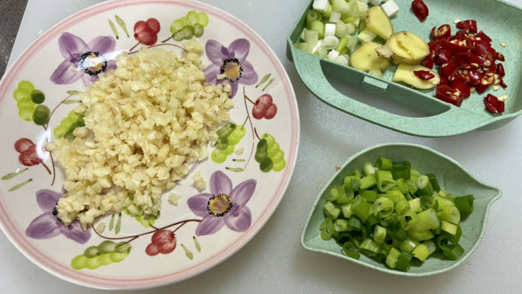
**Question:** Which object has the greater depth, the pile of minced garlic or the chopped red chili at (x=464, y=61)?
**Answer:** chopped red chili

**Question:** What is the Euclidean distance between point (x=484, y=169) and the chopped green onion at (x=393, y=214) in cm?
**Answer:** 11.8

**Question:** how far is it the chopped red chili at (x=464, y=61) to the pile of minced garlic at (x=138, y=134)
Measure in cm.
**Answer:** 26.3

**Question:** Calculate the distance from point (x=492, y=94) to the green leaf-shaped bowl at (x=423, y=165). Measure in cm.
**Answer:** 9.8

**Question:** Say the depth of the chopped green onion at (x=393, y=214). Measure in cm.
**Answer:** 40.7

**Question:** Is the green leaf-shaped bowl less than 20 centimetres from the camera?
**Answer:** nope

